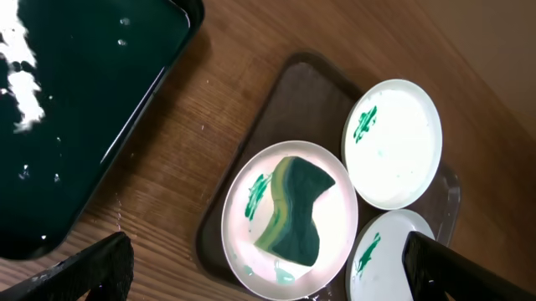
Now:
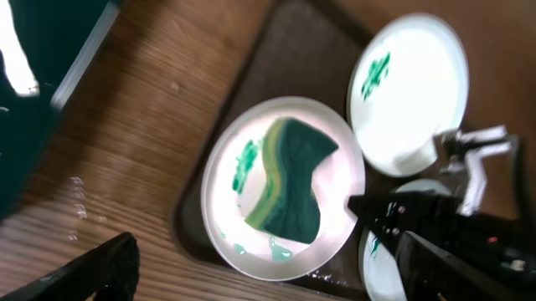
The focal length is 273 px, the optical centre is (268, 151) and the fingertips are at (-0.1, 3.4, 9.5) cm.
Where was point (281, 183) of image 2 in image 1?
[287, 212]
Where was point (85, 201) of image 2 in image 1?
[123, 220]
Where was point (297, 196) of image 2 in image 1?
[300, 223]
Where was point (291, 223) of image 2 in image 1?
[294, 247]
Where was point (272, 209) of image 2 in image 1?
[279, 234]
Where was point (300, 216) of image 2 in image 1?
[302, 240]
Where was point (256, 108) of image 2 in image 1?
[267, 148]
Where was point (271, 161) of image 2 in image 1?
[279, 192]
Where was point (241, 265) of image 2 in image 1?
[250, 285]
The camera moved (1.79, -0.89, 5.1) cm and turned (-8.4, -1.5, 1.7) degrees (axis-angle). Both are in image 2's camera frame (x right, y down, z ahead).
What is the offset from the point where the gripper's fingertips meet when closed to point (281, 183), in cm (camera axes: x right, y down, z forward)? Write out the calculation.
Same point in image 1: (287, 212)
Lens distortion: small
Without the rotation = (287, 212) rotated by (8.4, 1.5, -1.7) degrees = (295, 170)
Shift in x = 295 - 281 = 14 px
Pixels from centre = 295 - 268 = 27 px
Depth = (focal length * move right - pixels from centre * move ahead) / shift = (273 * 1.79 - 27 * 5.1) / 14 = (488.67 - 137.7) / 14 = 350.97 / 14 = 25.1 cm
Right of the camera = (x - centre x) * depth / focal length = (281 - 268) * 25.1 / 273 = 1.2 cm
Down from the camera = (y - centre y) * depth / focal length = (183 - 151) * 25.1 / 273 = 2.9 cm
Offset = (right, down, depth) - fingertips = (1.2, 2.9, 25.1) - (-0.1, 3.4, 9.5) = (1.3, -0.5, 15.6) cm
Would closing now pinch that exact spot? no
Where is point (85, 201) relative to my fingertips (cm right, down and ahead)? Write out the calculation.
Same point in image 1: (123, 220)
Lens distortion: small
Without the rotation = (123, 220) rotated by (8.4, 1.5, -1.7) degrees = (137, 182)
Shift in x = 137 - 85 = 52 px
Pixels from centre = 137 - 268 = -131 px
Depth = (focal length * move right - pixels from centre * move ahead) / shift = (273 * 1.79 - (-131) * 5.1) / 52 = (488.67 - (-668.1)) / 52 = 1156.77 / 52 = 22.2 cm
Right of the camera ≈ -15.0 cm
Down from the camera ≈ 4.1 cm
Offset = (right, down, depth) - fingertips = (-15.0, 4.1, 22.2) - (-0.1, 3.4, 9.5) = (-14.9, 0.7, 12.7) cm
Would closing now pinch that exact spot? no
